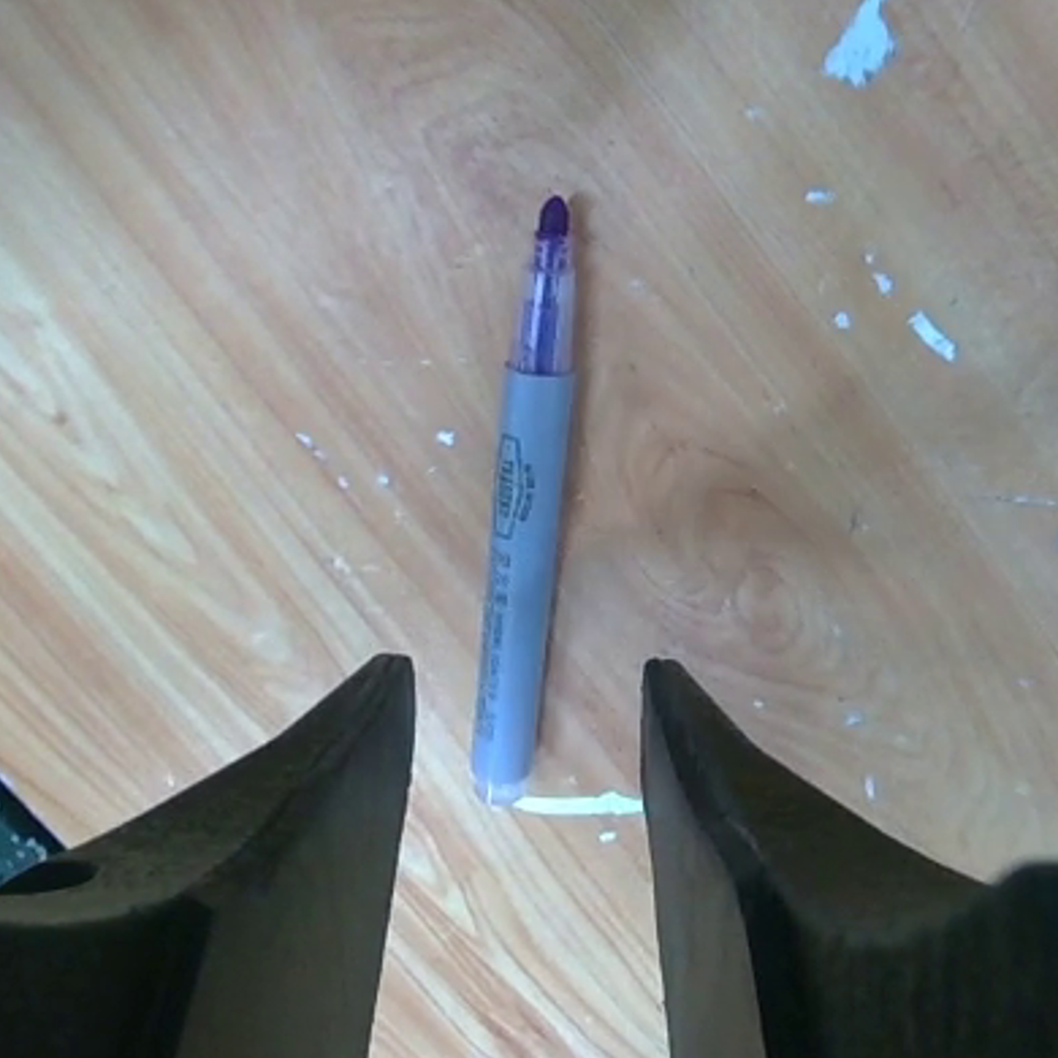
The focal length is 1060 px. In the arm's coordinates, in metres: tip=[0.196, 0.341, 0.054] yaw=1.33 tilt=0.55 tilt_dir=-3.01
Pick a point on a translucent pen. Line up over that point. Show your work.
Translucent pen: pixel (538, 367)
Going straight down, the gripper lands at: (579, 588)
Gap right in the image ≈ -0.006 m
Gap up in the image ≈ 0.040 m
Image right, in the arm's axes = (cos(yaw), sin(yaw)) = (cos(1.33), sin(1.33)) = (0.238, 0.971)
Image up, in the arm's axes = (-sin(yaw), cos(yaw)) = (-0.971, 0.238)
Move = gap right × image right + gap up × image up = -0.006 × (0.238, 0.971) + 0.040 × (-0.971, 0.238) = (-0.040, 0.004) m
Goal = tip + move = (0.196, 0.341) + (-0.040, 0.004) = (0.156, 0.345) m
Distance to move = √((-0.040)² + 0.004²) = 0.040 m
Lined up before moving (within 0.02 m)? 0.040 ≥ 0.02, so no
